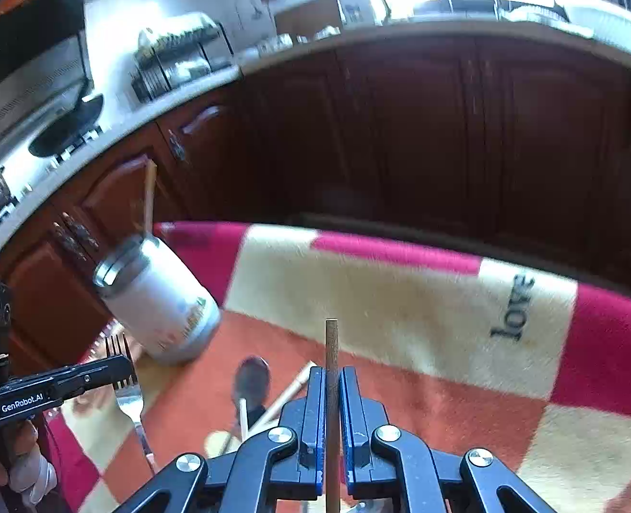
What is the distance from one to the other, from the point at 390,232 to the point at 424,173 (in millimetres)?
302

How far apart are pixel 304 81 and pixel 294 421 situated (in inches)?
39.61

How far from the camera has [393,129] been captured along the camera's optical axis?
82.4 cm

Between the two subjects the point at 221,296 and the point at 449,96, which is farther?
the point at 449,96

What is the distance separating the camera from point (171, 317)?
0.880 feet

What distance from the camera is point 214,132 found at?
3.105ft

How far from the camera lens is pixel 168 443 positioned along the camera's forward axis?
0.723ft

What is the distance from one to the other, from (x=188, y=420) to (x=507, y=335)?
292mm

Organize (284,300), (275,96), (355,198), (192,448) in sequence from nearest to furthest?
(192,448) < (284,300) < (275,96) < (355,198)

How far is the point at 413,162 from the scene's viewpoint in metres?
0.866

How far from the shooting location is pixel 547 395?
0.476 ft

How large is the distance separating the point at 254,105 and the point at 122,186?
578 mm

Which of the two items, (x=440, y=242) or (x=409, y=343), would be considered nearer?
(x=409, y=343)

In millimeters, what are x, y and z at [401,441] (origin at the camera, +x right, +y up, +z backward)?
(24, -51, -68)

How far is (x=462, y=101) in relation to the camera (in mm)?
639

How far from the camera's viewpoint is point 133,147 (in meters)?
0.721

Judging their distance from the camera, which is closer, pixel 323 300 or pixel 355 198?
pixel 323 300

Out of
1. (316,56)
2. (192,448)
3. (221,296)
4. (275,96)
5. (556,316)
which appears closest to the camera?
(556,316)

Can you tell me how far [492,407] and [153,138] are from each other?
0.994m

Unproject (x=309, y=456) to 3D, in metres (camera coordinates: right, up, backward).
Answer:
(-0.002, -0.053, -0.066)

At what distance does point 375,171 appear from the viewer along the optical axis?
0.971 m

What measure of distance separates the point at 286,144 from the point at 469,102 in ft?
2.255

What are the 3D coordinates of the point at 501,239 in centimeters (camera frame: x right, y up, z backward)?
(60.7, 7.7, -83.9)
